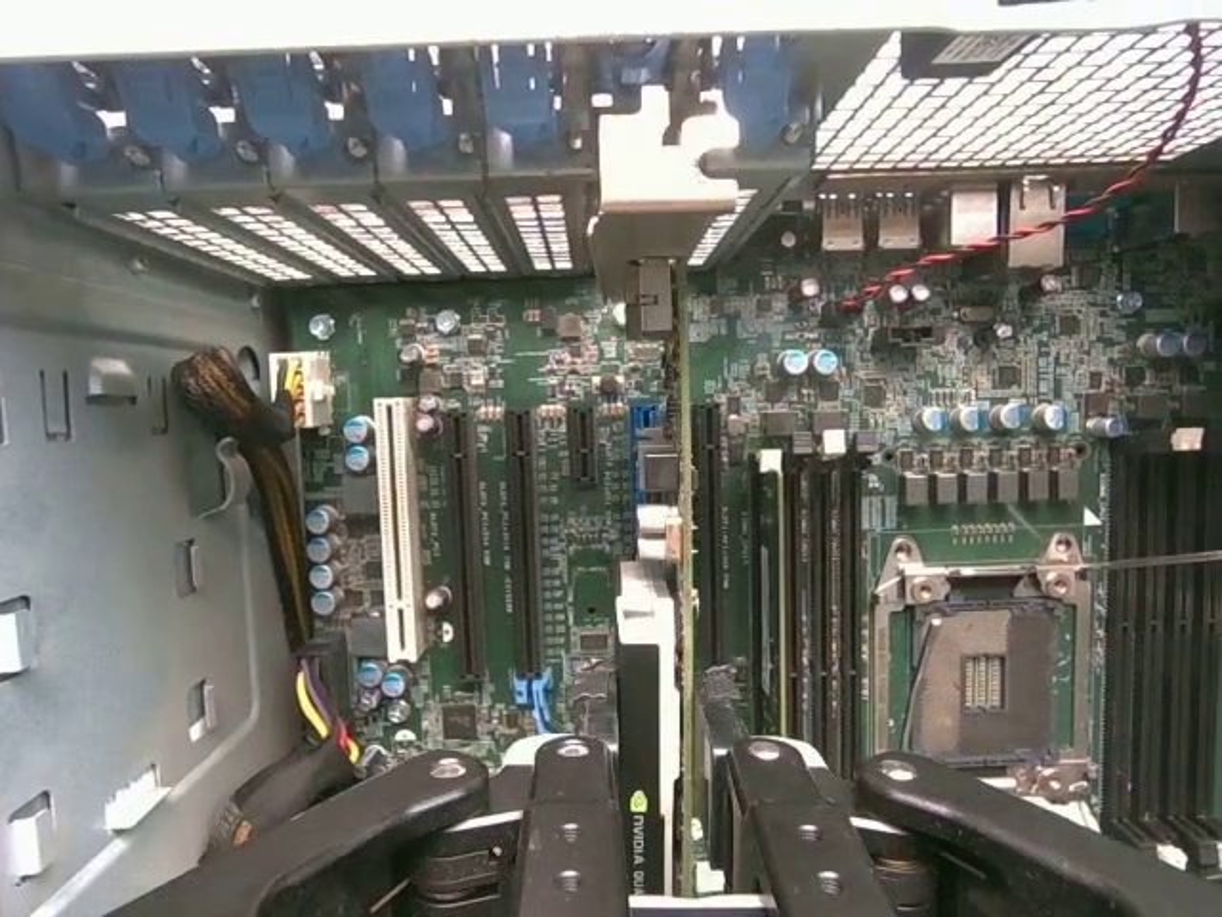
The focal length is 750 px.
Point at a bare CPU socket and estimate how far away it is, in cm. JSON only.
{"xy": [982, 658], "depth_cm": 26.1}
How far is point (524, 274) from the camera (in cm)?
24.4
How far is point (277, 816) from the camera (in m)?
0.19
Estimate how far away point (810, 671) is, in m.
0.26
